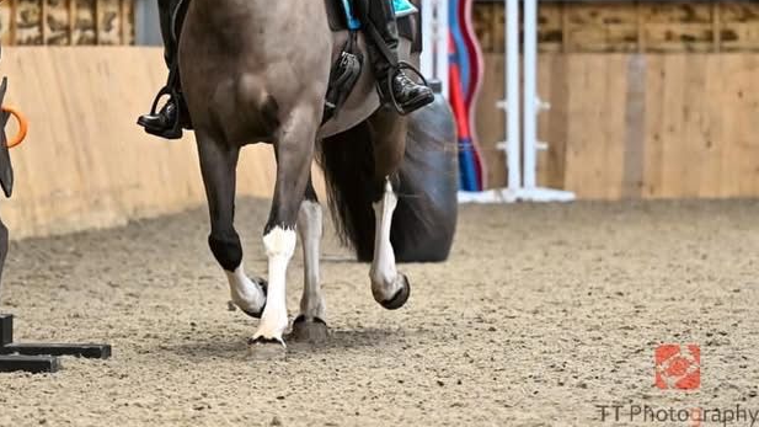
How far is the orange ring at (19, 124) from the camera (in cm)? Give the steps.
Edges: (9, 105), (14, 148)
True size ≈ 14.6 cm
Size in the image = √((14 - 9)² + (148 - 105)²) = 43 px
Focal length ≈ 3920 px
Distance = focal length · true size / size in the image = 3920 · 14.6 / 43 = 1331.0 cm
